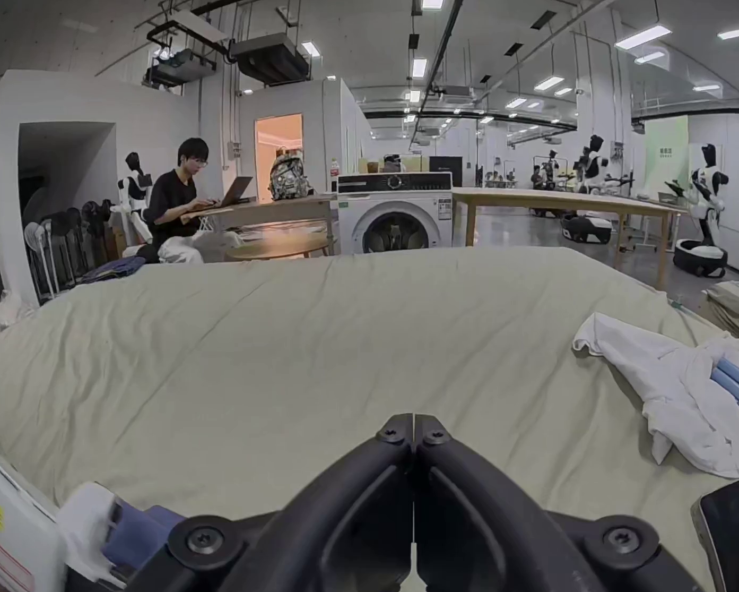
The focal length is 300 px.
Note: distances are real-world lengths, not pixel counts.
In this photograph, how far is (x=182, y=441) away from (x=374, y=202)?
1367mm

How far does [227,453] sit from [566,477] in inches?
13.88

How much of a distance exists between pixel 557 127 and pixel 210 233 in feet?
27.26

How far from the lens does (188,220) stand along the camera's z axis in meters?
1.61

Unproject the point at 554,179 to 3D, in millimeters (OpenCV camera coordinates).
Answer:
(3961, -2538, 5371)

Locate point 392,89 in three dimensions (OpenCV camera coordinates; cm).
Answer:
(49.5, -594.1, 737.1)

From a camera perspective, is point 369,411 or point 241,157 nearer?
point 369,411

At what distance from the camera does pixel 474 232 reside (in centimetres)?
157.7

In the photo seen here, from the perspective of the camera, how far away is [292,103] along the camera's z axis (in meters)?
5.57

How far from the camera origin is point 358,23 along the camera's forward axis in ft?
18.24

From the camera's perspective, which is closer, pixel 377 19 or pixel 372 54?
pixel 377 19

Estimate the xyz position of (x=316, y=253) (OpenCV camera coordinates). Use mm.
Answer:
(-329, -258, 1832)

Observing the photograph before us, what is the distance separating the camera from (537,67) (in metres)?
5.70

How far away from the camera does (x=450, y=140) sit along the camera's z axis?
7360mm

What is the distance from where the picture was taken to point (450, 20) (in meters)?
3.55

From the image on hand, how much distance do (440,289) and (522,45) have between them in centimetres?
985.5

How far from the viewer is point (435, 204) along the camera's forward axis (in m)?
1.46

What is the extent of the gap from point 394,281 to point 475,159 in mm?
7982

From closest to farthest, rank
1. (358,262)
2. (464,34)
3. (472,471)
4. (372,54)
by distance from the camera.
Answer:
(472,471) < (358,262) < (464,34) < (372,54)

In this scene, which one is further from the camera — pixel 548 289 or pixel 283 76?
pixel 283 76

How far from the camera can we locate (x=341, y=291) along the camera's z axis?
0.69 meters

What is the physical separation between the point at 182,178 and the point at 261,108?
5.30m

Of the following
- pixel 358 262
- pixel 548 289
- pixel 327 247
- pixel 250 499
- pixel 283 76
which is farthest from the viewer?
pixel 283 76
